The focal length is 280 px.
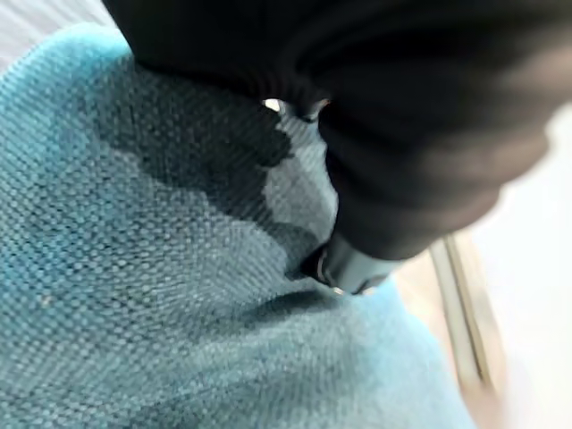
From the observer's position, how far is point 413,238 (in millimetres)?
72

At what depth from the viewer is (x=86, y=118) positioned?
7.9 cm

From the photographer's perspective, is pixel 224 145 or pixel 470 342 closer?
pixel 224 145

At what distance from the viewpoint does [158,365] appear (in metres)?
0.08

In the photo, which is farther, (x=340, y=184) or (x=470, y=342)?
(x=470, y=342)

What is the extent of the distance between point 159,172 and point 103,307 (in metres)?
0.04

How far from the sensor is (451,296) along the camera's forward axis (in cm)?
77.0

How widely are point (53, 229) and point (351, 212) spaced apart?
0.08 meters

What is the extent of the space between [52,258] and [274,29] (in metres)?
0.07

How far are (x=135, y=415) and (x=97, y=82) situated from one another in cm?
9.2

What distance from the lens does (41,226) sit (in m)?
0.07

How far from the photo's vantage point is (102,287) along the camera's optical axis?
7.2cm

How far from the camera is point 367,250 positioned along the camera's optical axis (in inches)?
3.22

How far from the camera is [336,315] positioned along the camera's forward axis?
105mm

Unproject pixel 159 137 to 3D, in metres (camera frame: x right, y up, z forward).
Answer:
(-0.039, 0.028, 0.083)

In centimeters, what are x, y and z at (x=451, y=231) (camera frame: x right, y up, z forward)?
(3.9, 0.0, 6.8)

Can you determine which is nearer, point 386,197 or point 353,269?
point 386,197

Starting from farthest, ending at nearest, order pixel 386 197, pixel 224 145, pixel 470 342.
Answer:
1. pixel 470 342
2. pixel 224 145
3. pixel 386 197

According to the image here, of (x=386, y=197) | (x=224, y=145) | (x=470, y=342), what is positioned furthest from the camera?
(x=470, y=342)

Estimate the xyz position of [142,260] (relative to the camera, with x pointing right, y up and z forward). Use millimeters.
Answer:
(-39, -8, 74)

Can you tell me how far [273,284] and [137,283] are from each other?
0.04 metres

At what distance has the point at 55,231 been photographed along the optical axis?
2.83 inches

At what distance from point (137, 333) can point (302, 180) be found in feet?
0.23
